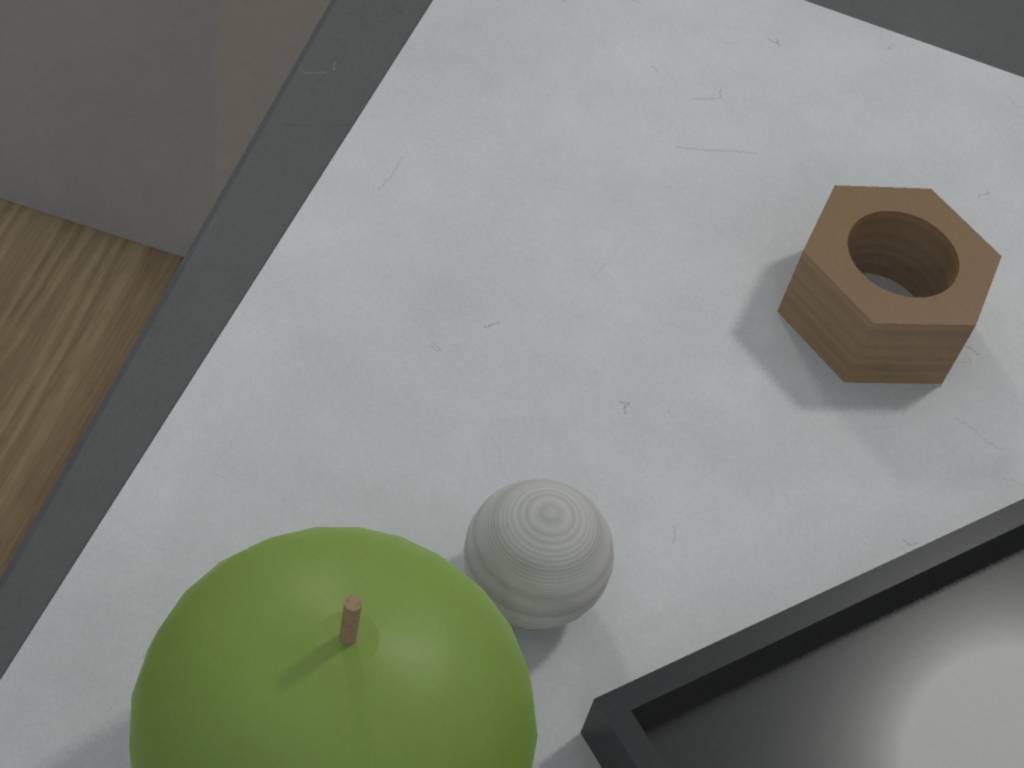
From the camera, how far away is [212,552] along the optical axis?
1.022 ft

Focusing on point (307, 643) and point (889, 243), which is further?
point (889, 243)

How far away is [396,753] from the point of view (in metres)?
0.23

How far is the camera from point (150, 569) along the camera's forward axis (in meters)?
0.31

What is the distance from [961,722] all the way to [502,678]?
0.10m

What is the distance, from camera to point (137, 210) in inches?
59.94

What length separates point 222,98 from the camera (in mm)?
1405

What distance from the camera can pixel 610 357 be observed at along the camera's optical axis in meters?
0.35

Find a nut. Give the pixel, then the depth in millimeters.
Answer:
(901, 254), 373 millimeters

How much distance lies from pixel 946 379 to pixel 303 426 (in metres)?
0.14

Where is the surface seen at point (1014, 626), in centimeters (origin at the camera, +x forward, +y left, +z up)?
(32.4, -9.7, -4.7)

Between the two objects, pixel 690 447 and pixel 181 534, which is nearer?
pixel 181 534

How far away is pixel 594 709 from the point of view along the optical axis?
291mm

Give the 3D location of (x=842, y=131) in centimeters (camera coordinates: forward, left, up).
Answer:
(40.7, -8.0, 6.1)

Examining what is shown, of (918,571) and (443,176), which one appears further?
(443,176)

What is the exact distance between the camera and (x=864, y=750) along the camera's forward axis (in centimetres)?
30.3

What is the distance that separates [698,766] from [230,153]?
125.0cm

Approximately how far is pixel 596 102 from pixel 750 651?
0.505 feet
